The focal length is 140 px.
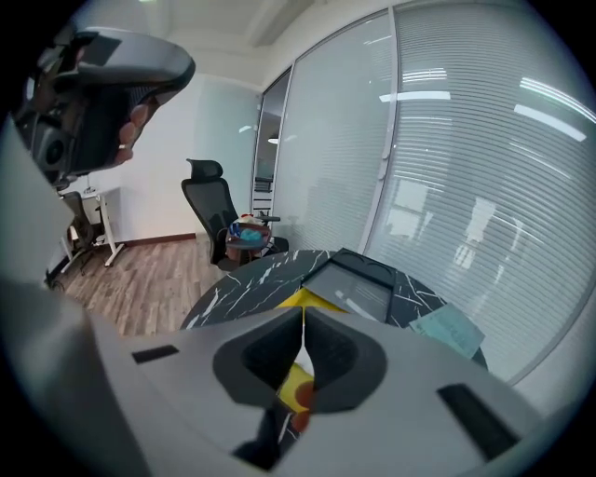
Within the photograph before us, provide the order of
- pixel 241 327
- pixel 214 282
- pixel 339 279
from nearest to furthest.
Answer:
pixel 241 327, pixel 339 279, pixel 214 282

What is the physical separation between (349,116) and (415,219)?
0.659m

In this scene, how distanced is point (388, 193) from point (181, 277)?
1.848 m

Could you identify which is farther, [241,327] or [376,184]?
[376,184]

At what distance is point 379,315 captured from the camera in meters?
0.251

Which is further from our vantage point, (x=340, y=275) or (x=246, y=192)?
(x=246, y=192)

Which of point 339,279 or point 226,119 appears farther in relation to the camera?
point 226,119

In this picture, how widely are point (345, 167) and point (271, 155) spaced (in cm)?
178.9

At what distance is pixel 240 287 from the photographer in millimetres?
353

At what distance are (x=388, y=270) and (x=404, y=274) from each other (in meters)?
0.223

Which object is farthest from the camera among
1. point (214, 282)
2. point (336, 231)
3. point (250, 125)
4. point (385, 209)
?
point (250, 125)

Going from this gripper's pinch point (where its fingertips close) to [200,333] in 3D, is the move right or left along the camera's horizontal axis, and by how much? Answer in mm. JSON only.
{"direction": "left", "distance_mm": 45}

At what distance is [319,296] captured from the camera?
0.969 feet

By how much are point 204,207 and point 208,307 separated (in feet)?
2.610

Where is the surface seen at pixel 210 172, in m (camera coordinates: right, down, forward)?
(-0.696, -0.484, 0.916)

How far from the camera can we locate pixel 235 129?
1.602 meters

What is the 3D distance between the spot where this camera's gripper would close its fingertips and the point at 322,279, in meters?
0.254

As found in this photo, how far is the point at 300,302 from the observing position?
291 mm

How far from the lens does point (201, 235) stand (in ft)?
6.165

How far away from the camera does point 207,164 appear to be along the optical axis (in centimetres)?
87.9

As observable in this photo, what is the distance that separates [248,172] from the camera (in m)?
1.991

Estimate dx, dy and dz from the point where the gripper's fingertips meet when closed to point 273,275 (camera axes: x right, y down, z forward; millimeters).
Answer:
(-81, 72, 320)

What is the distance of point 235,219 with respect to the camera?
1145mm

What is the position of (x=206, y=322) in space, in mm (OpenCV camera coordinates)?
(-201, 184, 235)

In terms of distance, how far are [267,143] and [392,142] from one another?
6.626ft

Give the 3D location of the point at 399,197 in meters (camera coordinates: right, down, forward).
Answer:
(0.426, -0.168, 0.523)

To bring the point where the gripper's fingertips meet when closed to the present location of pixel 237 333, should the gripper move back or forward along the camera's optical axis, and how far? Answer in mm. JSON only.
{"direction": "back", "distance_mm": 49}
